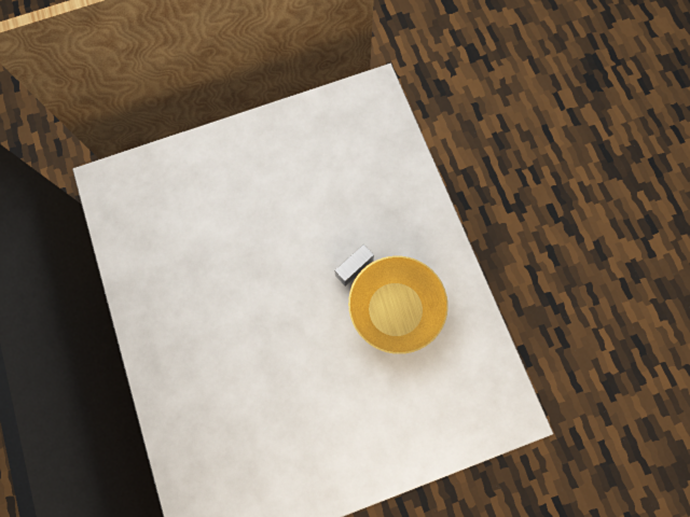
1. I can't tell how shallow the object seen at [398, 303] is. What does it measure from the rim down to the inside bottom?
6 centimeters
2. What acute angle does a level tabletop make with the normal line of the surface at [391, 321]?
90 deg
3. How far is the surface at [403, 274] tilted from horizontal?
57 deg
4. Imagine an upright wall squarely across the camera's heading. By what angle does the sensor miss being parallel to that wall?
75 deg
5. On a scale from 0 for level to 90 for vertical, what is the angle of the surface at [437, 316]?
61 deg
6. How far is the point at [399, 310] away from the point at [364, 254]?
12 centimeters
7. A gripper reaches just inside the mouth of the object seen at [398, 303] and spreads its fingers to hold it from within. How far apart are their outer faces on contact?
17 centimeters
